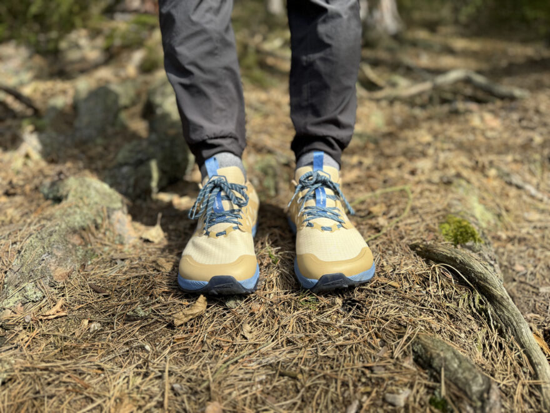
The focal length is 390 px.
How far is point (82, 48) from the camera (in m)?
1.573
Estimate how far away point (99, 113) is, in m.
1.169
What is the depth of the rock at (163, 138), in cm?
94.1
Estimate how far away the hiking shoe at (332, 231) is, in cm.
58.9
